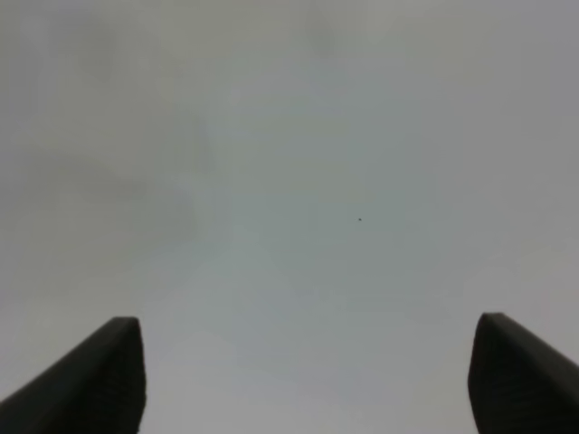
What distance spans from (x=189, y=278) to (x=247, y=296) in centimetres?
2.1

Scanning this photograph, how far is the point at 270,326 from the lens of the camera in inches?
7.48

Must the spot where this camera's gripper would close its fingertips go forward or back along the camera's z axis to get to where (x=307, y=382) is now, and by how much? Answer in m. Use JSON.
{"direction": "forward", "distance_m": 0.067}

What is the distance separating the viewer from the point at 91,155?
0.607 feet

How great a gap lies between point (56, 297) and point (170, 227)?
4.5 centimetres

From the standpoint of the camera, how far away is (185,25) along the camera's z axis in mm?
184

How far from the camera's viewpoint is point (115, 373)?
10.5cm

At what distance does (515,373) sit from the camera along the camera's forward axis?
0.335 ft

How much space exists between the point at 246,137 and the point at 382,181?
50mm

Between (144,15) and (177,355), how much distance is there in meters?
0.115

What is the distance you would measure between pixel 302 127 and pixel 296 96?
11mm

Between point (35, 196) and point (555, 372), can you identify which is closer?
point (555, 372)

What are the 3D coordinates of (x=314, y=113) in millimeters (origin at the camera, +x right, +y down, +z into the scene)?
(7, -37, 190)

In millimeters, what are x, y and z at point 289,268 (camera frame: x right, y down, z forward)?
(-2, 17, 190)

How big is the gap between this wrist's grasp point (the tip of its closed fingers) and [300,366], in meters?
0.070

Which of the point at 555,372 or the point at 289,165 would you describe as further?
the point at 289,165

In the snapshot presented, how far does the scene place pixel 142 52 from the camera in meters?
0.183

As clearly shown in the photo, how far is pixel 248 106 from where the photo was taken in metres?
0.187

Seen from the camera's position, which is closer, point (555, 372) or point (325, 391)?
point (555, 372)

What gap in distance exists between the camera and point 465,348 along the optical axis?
0.192 metres

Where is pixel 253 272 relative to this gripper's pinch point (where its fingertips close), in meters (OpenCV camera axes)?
(-0.018, -0.012, 0.066)

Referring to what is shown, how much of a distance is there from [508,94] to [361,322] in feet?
0.305

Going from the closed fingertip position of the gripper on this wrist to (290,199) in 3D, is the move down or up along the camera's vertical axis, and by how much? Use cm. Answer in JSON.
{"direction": "up", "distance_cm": 3.8}

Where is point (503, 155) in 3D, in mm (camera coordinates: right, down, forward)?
(72, -22, 190)

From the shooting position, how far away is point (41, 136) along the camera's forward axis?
7.25 inches
